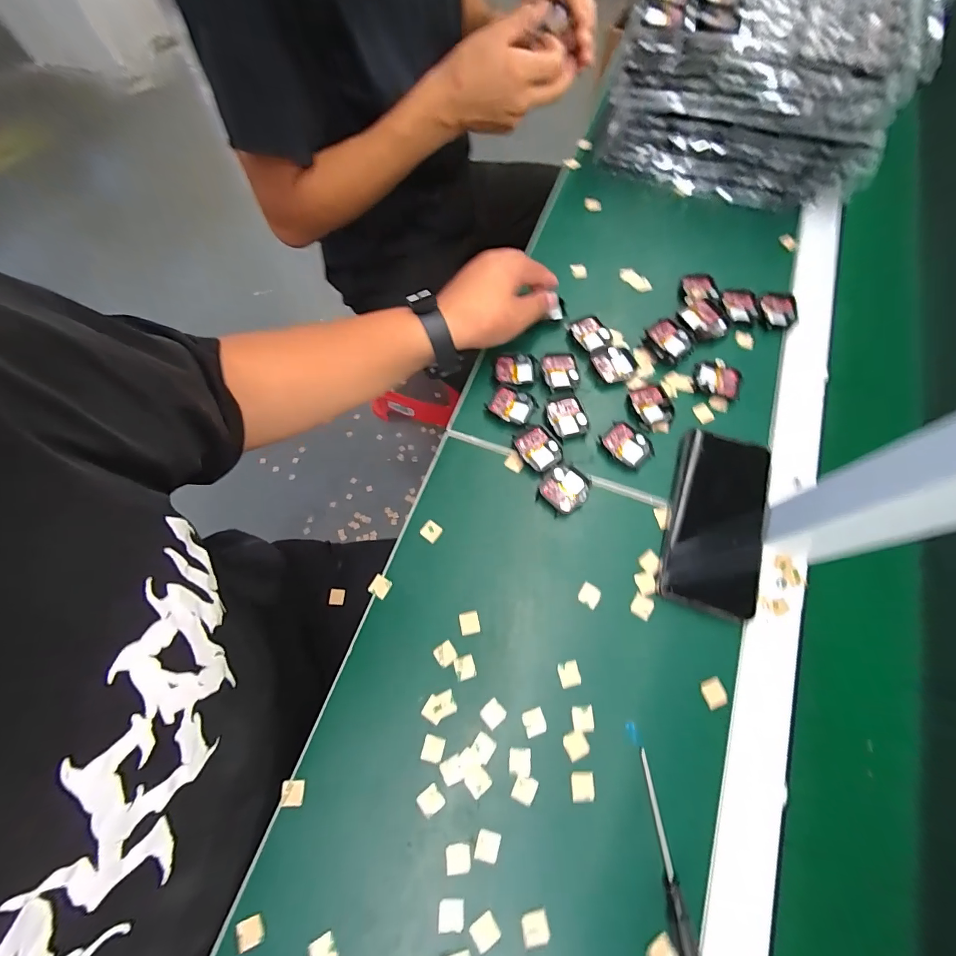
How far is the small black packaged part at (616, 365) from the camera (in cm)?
44.0
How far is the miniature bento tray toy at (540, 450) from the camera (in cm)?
40.2
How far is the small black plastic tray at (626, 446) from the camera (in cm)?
40.3
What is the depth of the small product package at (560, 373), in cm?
43.4
